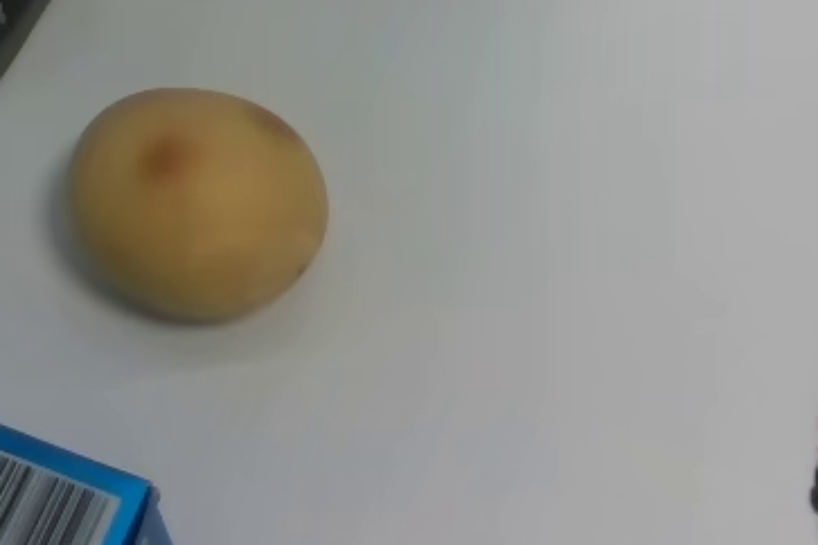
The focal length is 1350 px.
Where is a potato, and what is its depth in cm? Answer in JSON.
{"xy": [201, 201], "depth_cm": 36.1}
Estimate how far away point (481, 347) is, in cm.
39.1
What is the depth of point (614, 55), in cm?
45.0
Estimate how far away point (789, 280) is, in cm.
40.2
